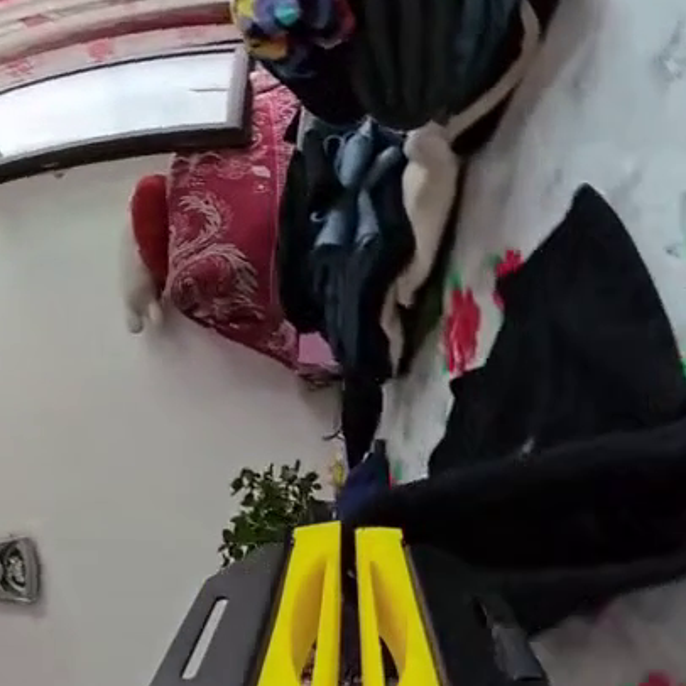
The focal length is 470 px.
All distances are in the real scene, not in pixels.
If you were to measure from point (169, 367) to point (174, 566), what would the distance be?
885 mm

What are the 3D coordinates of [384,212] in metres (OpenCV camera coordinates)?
(0.074, -0.241, 0.886)

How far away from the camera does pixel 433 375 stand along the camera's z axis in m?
0.92

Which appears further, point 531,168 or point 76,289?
point 76,289

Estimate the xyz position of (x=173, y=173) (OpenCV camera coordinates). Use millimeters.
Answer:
(-639, -706, 1838)

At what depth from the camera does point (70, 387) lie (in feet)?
6.42

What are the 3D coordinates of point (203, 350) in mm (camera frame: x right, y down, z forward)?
(-609, 12, 2088)

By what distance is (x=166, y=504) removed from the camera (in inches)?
74.49

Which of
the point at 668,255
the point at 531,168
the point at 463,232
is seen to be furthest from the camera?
the point at 463,232

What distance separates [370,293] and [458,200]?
0.24 m

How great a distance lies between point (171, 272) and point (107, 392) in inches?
25.44

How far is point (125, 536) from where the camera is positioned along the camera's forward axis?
1.82m

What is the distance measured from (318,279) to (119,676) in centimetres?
195.4

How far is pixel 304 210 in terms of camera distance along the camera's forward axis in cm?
87.1

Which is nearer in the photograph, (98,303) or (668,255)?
(668,255)

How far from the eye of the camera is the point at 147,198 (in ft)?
6.19

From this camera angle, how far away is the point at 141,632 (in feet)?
5.58

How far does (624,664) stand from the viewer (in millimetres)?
259

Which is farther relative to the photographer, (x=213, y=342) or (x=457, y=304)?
(x=213, y=342)

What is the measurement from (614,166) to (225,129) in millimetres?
1708

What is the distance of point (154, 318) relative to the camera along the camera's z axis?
6.534 feet

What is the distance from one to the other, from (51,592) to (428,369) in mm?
1940

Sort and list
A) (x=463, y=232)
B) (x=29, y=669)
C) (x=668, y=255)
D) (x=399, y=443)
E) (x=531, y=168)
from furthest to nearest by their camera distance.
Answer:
(x=29, y=669) > (x=399, y=443) > (x=463, y=232) > (x=531, y=168) > (x=668, y=255)
